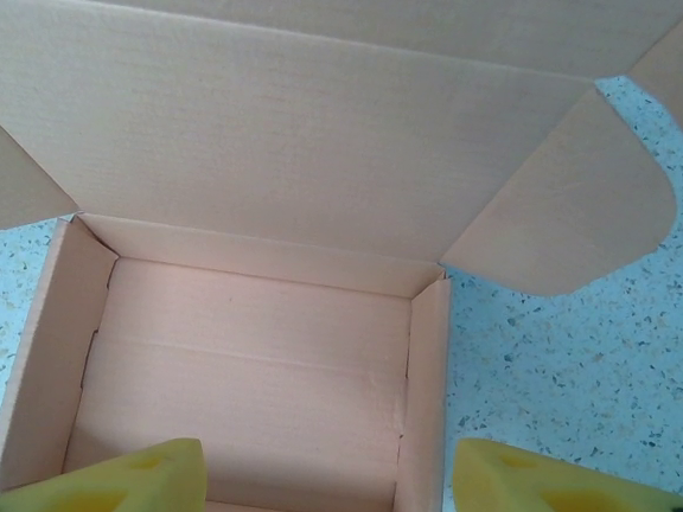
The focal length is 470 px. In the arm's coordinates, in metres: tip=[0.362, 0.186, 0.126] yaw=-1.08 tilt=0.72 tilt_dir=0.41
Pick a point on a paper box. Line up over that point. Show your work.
Paper box: at (276, 166)
Spot straight below the gripper: (309, 436)
Offset right in the picture: about -0.012 m
Offset up in the picture: about 0.073 m
Picture right, in the arm's axes = (cos(yaw), sin(yaw)) = (cos(-1.08), sin(-1.08)) = (0.471, -0.882)
Picture up, in the arm's axes = (-sin(yaw), cos(yaw)) = (0.882, 0.471)
Move = offset right * picture right + offset up * picture up = -0.012 * (0.471, -0.882) + 0.073 * (0.882, 0.471) = (0.059, 0.045) m
New position = tip + move = (0.362, 0.186) + (0.059, 0.045) = (0.421, 0.231) m
Distance to move = sqrt(0.059^2 + 0.045^2) = 0.074 m
Already lined up (within 0.02 m)? 0.074 >= 0.02, so no
